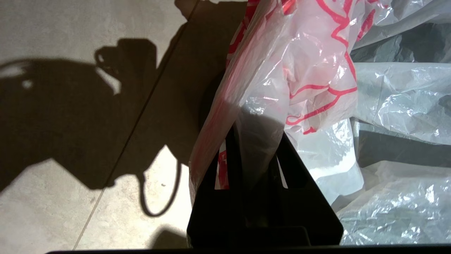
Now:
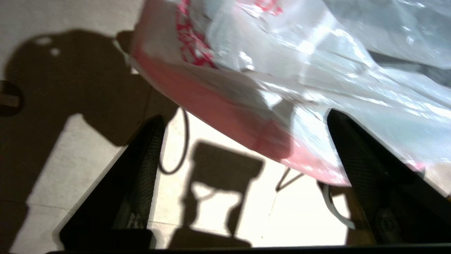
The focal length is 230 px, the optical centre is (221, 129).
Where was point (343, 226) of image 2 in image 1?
out of view
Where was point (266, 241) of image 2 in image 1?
out of view
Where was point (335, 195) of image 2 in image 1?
out of view
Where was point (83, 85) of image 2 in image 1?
[31, 145]
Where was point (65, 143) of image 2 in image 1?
out of view
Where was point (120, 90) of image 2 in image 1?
[78, 157]
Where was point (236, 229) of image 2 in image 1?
out of view
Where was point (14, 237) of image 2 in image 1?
out of view
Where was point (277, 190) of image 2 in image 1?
out of view
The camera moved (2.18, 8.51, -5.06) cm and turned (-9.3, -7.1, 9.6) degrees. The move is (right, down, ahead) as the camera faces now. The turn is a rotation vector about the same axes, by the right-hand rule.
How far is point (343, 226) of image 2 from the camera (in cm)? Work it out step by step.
Same point in image 1: out of view, so can't triangulate
Estimated depth ≈ 55.0 cm
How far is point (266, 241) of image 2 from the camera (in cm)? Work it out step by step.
Same point in image 1: out of view, so can't triangulate
Estimated depth ≈ 52.4 cm
